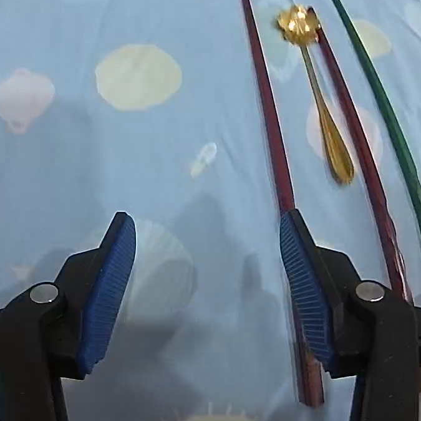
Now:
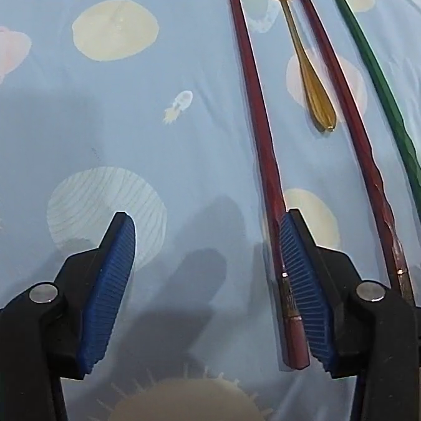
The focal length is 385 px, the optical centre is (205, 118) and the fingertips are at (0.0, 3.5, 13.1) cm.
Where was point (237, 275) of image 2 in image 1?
[257, 320]
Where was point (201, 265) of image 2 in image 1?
[223, 312]
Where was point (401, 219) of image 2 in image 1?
[412, 267]
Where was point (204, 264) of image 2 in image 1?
[226, 311]
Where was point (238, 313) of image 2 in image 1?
[258, 354]
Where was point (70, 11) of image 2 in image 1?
[91, 54]
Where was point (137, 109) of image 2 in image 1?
[161, 161]
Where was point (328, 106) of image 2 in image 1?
[346, 159]
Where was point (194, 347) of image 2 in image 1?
[217, 386]
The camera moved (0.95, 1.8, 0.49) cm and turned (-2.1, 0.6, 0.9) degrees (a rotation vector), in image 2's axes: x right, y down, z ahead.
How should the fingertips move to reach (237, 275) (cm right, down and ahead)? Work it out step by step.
Same point in image 1: (257, 320)
Lens distortion: too large to triangulate
Estimated depth ≈ 14.1 cm
Right of the camera ≈ 1.2 cm
Down from the camera ≈ 6.1 cm
From the fingertips = (right, down, depth) - fingertips = (1.2, 6.1, 14.1) - (0.0, 3.5, 13.1) = (1.2, 2.6, 1.0) cm
Would closing now pinch that exact spot? no
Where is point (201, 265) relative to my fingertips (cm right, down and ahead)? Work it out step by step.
Same point in image 1: (223, 312)
Lens distortion: too large to triangulate
Estimated depth ≈ 14.2 cm
Right of the camera ≈ -0.2 cm
Down from the camera ≈ 5.7 cm
From the fingertips = (right, down, depth) - fingertips = (-0.2, 5.7, 14.2) - (0.0, 3.5, 13.1) = (-0.2, 2.2, 1.1) cm
Would closing now pinch that exact spot? no
